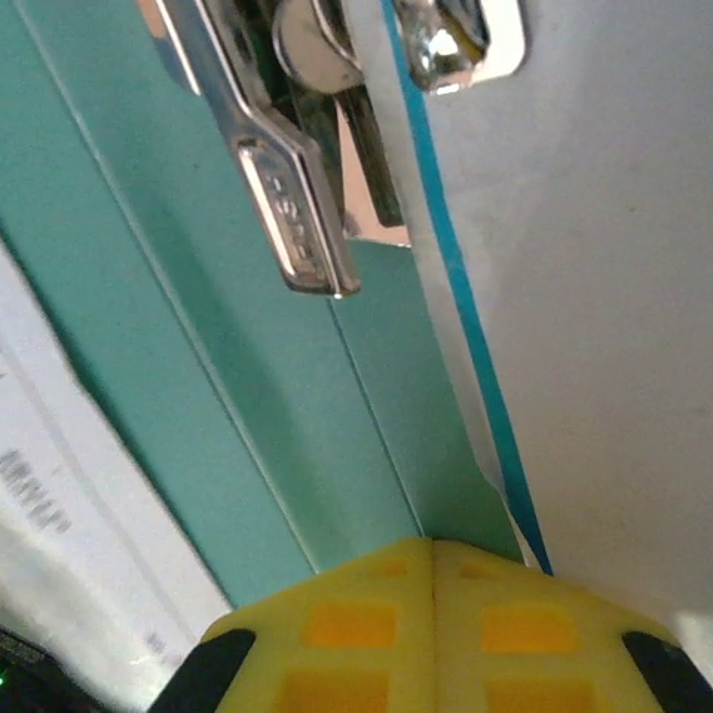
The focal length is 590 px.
Input: What's the image-vertical offset of the metal clip at pixel column 291, row 195 from the gripper's line in the wrist camera, in mm?
Output: up: 62
Input: For alignment with the blue-edged sheet at pixel column 670, row 297, how should the TCP move sideways and vertically in the tool frame, in mm?
Output: right: 19 and up: 55
Input: What's the left-right and up-down distance between where the gripper is pointing and the folder at pixel column 256, row 373, in mm?
Output: left: 26 and up: 34
Input: How big is the sideways gap from the hand to the metal clip at pixel column 291, row 195, and which way, in mm?
Output: left: 13
